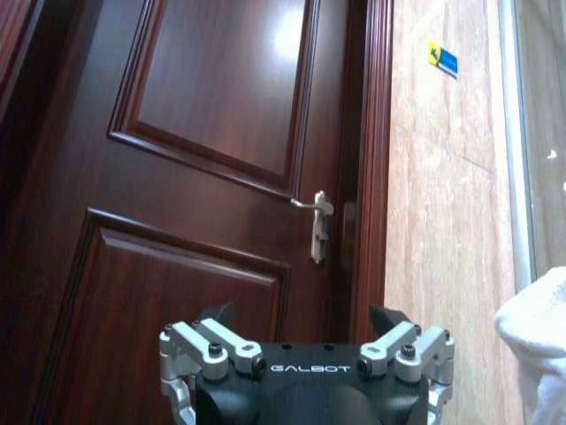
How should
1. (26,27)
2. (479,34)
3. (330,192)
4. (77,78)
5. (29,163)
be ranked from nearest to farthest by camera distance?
(26,27) < (29,163) < (77,78) < (330,192) < (479,34)

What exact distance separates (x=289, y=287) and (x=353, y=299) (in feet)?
0.517

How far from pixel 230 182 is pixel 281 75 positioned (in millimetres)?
290

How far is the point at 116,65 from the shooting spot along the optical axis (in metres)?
0.650

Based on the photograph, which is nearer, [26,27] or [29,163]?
[26,27]

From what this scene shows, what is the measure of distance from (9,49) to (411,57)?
0.947m

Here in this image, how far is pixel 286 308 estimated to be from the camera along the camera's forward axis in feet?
2.308

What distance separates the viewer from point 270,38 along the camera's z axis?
0.822 meters

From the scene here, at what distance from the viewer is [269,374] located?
122mm

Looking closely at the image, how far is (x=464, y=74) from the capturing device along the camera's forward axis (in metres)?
0.962

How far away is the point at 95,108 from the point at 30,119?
0.112m

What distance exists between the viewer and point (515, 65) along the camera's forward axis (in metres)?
1.039

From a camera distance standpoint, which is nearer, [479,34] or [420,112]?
[420,112]

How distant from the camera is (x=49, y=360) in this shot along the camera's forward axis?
521 millimetres

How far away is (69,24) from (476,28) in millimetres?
1246

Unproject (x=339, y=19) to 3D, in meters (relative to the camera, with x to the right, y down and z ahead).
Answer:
(0.170, -0.480, 0.934)

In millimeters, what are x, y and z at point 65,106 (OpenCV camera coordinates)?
(-466, -170, 598)

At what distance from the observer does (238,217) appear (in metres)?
0.697

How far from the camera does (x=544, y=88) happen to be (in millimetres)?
1139

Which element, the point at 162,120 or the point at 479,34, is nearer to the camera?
the point at 162,120

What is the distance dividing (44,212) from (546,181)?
147.1 cm

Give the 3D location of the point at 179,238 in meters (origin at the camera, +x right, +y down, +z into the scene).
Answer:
(-0.242, 0.040, 0.639)

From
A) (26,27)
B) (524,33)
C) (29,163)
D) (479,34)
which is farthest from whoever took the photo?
(524,33)
